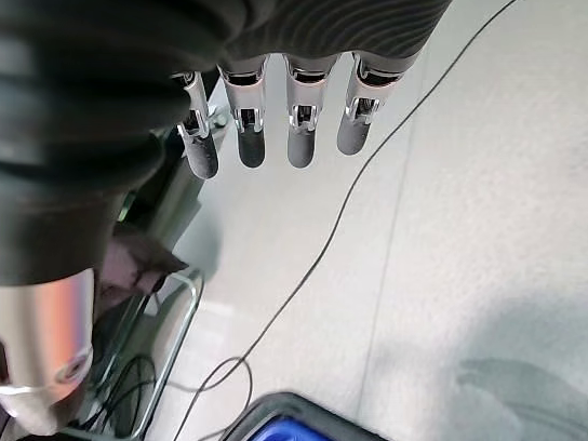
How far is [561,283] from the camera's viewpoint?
53.7 centimetres

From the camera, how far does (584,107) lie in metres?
0.643

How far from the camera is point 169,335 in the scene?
1.085 metres

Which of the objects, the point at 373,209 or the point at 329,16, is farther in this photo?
the point at 373,209

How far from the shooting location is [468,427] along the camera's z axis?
0.512 meters

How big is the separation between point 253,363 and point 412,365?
397mm

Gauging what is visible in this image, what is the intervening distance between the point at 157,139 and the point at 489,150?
2.534 ft

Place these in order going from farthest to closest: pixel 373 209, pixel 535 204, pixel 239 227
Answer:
pixel 239 227, pixel 373 209, pixel 535 204

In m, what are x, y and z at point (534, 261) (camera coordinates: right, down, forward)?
(0.388, 0.067, 0.572)

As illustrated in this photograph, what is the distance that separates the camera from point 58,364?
0.067 m

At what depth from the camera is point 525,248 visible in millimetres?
589

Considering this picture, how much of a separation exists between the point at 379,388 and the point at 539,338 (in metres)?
0.265

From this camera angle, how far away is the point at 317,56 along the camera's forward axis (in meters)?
0.087

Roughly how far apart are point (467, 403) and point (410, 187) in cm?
43.8

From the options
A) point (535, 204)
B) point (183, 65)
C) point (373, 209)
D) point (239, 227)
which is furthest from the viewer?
point (239, 227)

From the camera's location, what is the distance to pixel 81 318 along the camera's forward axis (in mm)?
68

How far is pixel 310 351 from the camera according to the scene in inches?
29.03

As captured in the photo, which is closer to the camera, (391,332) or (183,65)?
(183,65)

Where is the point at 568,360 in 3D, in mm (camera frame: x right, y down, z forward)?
(386, 198, 487)

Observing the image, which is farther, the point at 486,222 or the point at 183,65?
the point at 486,222

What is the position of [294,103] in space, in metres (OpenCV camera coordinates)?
(0.000, -0.055, 0.168)

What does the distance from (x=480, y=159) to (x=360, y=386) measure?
0.503 metres

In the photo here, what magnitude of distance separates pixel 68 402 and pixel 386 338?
2.128ft
